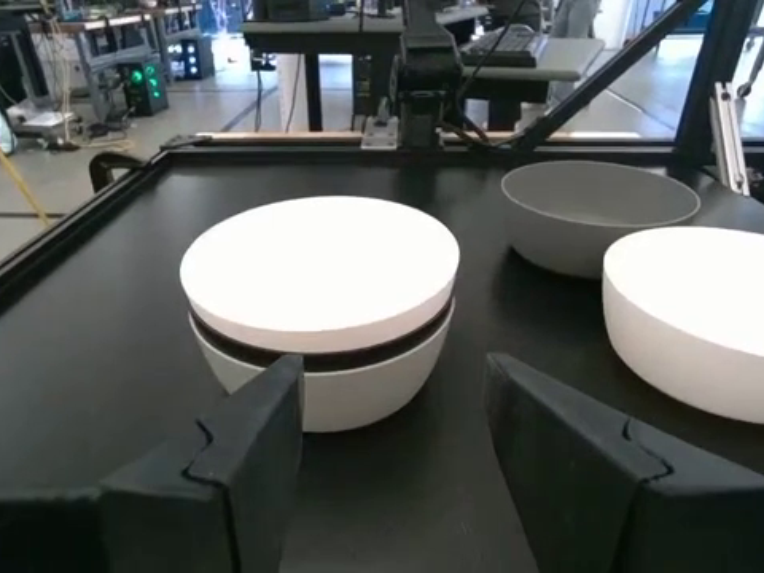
Input: What's the distance between the gripper's fingertips and the white bowl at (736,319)? (in centimeters) Just the number.
Output: 35.2
